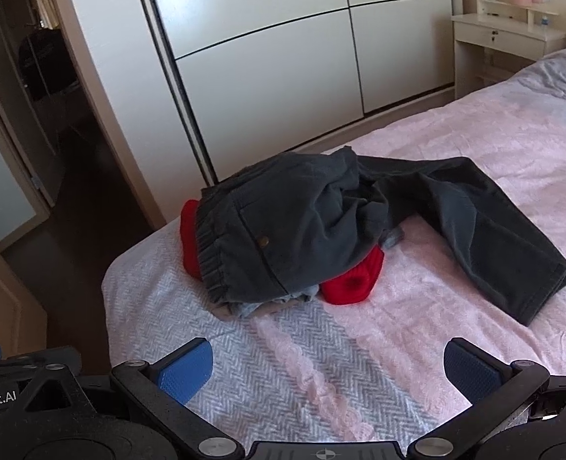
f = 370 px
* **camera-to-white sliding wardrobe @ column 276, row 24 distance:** 150 cm
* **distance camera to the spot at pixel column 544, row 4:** 133 cm
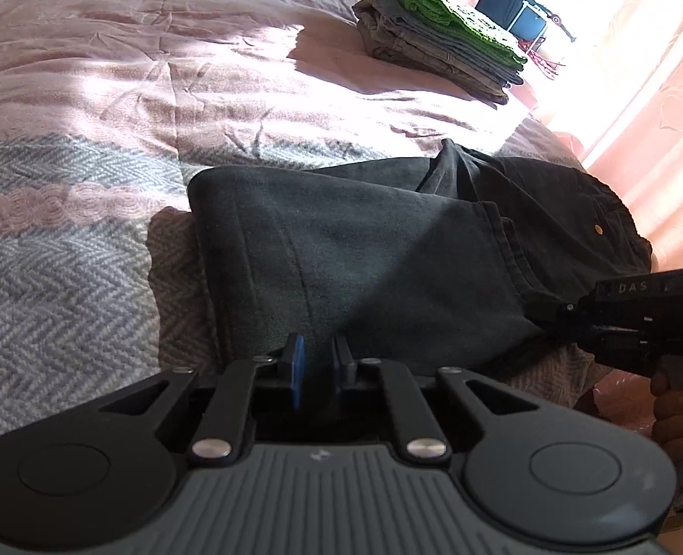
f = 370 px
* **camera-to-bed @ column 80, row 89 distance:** 25 cm
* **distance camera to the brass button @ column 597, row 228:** 40 cm
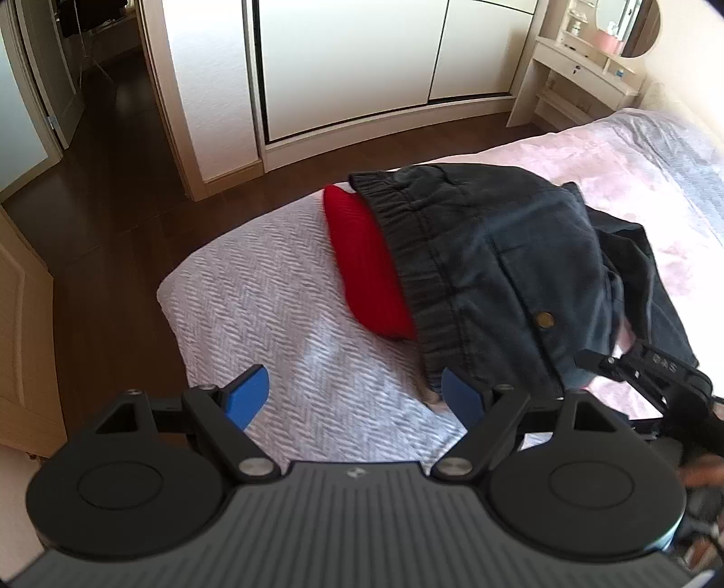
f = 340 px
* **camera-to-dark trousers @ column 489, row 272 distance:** 32 cm
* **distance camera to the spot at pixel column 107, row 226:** 117 cm
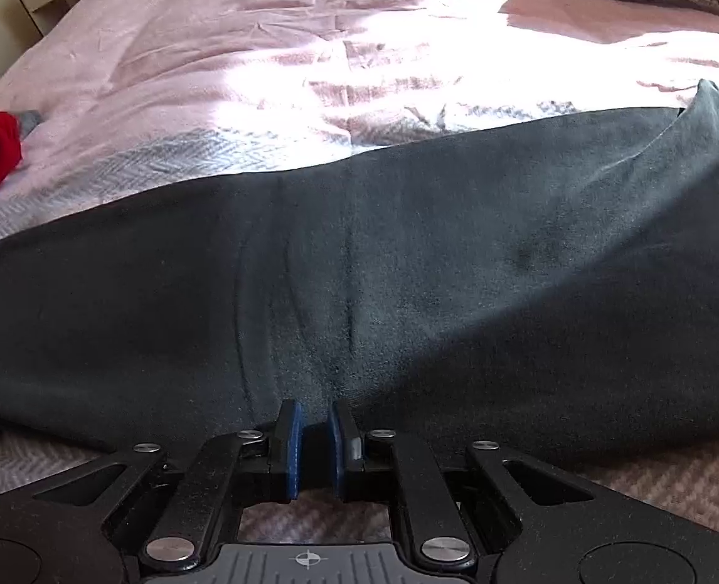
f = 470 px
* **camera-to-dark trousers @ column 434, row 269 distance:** 20 cm
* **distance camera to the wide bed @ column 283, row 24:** 47 cm
